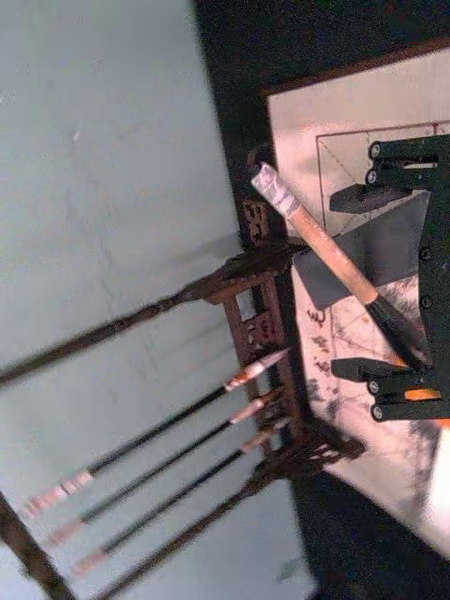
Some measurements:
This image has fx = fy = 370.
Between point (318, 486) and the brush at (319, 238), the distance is 513 mm.
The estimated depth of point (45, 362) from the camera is 264 mm.
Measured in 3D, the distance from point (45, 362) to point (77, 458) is 220 mm.
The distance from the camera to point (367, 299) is 242 mm.
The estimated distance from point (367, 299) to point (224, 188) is 266 mm.
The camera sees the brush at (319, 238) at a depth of 224 mm.
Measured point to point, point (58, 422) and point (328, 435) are 320 mm apart.
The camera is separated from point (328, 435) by 461 mm.
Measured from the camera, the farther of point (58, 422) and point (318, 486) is point (318, 486).
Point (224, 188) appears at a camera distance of 449 mm.
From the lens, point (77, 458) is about 428 mm away.
